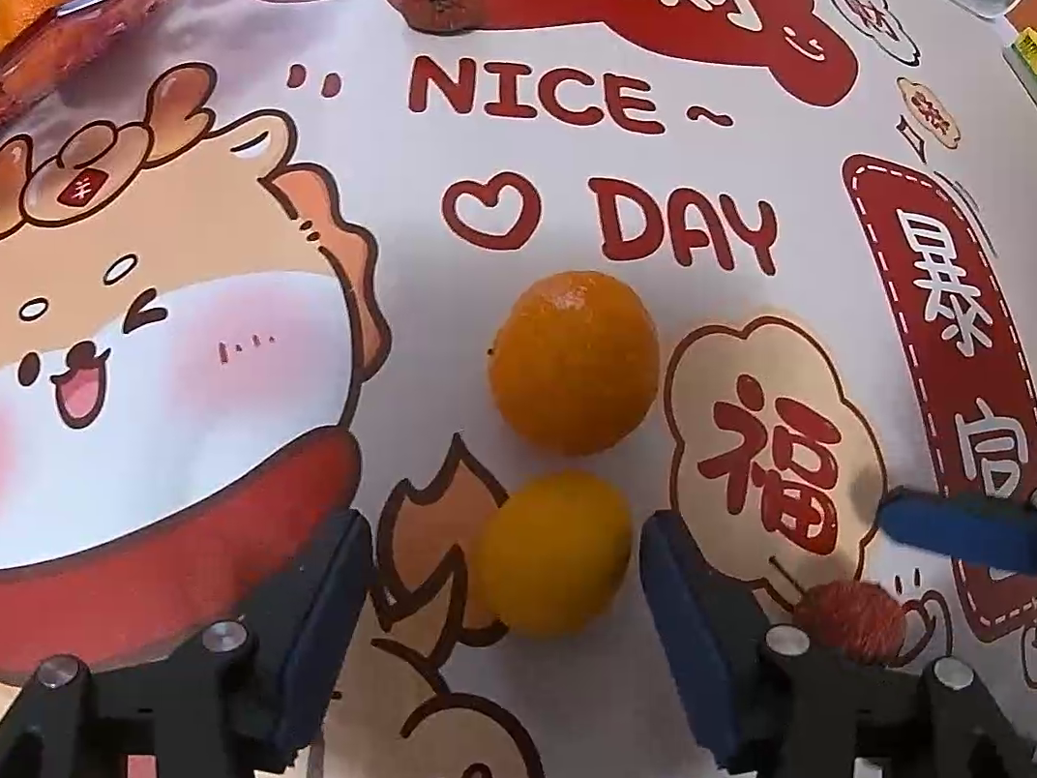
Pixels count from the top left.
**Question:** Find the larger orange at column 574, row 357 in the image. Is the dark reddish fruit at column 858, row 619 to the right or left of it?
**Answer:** right

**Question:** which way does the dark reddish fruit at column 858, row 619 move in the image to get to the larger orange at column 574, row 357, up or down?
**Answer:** up

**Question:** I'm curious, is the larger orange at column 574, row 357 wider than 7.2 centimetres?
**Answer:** No.

